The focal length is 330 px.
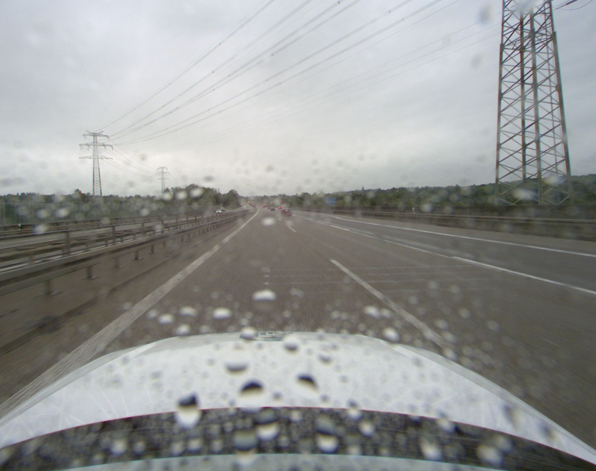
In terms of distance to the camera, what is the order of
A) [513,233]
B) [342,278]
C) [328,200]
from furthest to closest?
[328,200] > [513,233] > [342,278]

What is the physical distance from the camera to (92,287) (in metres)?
5.98

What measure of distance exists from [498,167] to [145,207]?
64327 mm

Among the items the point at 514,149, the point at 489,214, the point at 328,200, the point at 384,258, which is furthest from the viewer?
the point at 328,200

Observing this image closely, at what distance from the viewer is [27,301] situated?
501 cm

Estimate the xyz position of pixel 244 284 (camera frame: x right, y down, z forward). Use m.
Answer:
(-1.12, 0.97, 6.71)

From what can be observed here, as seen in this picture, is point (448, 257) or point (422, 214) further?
point (422, 214)

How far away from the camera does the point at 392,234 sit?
18.2 meters

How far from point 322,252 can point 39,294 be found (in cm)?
824

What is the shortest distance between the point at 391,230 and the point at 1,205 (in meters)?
34.9

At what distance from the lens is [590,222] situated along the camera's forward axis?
626 inches

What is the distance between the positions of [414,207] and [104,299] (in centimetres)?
3095

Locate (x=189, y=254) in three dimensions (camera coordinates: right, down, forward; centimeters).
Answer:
(-375, 63, 1103)

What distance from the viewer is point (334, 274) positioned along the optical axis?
785 centimetres

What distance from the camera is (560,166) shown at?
49.4 metres

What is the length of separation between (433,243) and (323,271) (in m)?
7.46

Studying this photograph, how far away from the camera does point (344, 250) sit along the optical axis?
12119 mm

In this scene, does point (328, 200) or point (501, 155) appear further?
point (328, 200)

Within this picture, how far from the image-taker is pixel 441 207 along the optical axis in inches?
1193

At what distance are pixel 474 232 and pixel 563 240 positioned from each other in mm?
4975

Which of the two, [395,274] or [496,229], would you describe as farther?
[496,229]

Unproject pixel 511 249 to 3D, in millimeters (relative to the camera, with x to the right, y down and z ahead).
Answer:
(6958, 416, 11870)

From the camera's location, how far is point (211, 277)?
7.37 m
